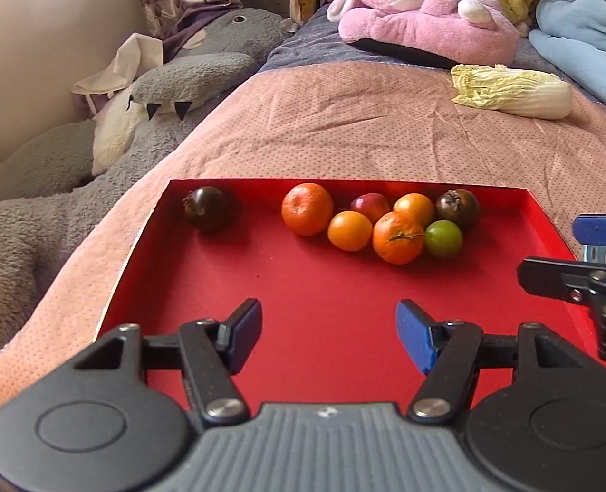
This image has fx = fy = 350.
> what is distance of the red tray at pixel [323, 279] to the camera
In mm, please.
Roughly 255 mm from the viewpoint.
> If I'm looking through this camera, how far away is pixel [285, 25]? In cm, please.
Maybe 116.1 cm.
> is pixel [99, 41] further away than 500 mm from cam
yes
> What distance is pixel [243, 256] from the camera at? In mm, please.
Pixel [243, 256] sits about 270 mm away.
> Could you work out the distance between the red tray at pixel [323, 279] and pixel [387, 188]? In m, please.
approx 0.099 m
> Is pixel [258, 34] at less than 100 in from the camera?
yes
